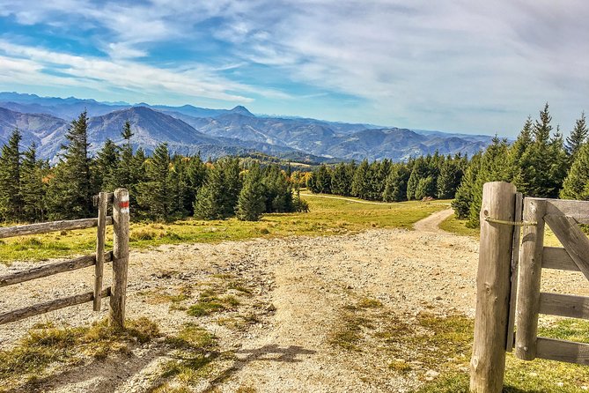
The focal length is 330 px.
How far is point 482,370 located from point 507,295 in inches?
50.7

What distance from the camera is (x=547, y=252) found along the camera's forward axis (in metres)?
4.81

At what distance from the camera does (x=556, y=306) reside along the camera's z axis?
15.9ft

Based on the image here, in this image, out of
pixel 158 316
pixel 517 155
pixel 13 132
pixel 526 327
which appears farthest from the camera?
pixel 13 132

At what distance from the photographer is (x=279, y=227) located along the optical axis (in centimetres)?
3603

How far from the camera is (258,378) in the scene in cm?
676

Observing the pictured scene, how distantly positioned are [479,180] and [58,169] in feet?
238

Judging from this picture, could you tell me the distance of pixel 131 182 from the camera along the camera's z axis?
219 ft

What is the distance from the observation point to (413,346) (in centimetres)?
861

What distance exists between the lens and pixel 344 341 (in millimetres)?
8844

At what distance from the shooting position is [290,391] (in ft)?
20.8

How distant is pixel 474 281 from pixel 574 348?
12.8 m

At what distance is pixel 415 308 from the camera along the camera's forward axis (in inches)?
489

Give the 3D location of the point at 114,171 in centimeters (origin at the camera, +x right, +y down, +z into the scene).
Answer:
(-3476, -483, 6444)

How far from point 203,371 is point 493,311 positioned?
5598 millimetres

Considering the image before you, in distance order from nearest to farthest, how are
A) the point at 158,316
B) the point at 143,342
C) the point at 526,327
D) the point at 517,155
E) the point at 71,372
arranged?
the point at 526,327, the point at 71,372, the point at 143,342, the point at 158,316, the point at 517,155

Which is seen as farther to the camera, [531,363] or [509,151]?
[509,151]

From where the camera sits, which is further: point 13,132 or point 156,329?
point 13,132

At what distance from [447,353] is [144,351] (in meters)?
7.21

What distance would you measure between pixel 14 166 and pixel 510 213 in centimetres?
8309

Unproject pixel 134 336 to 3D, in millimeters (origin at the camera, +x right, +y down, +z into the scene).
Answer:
(-4030, 3509, 8414)

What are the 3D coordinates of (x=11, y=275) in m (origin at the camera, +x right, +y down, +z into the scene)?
(-5.67, 1.58, 6.70)

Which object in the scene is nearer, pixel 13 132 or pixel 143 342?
pixel 143 342
